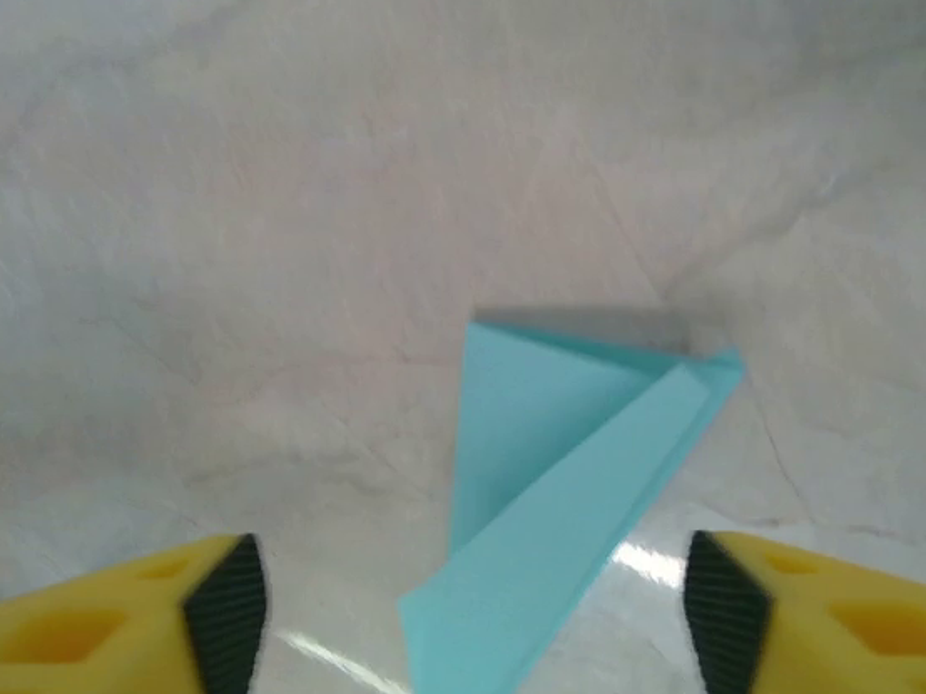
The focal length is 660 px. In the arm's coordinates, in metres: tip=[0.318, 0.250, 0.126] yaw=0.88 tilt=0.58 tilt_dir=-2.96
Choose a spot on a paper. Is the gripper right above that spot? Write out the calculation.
Paper: at (577, 428)
Spot straight below the gripper: (646, 403)
Error right in the picture ≈ -0.022 m
Error up in the picture ≈ -0.012 m
Picture right, in the arm's axes = (cos(yaw), sin(yaw)) = (cos(0.88), sin(0.88)) = (0.637, 0.771)
Picture up, in the arm's axes = (-sin(yaw), cos(yaw)) = (-0.771, 0.637)
Move = error right × picture right + error up × picture up = -0.022 × (0.637, 0.771) + (-0.012) × (-0.771, 0.637) = (-0.005, -0.025) m
Goal = tip + move = (0.318, 0.250) + (-0.005, -0.025) = (0.313, 0.225) m
Length of the move = √((-0.005)² + (-0.025)²) = 0.025 m
Lined up (within 0.02 m)? 0.025 ≥ 0.02, so no
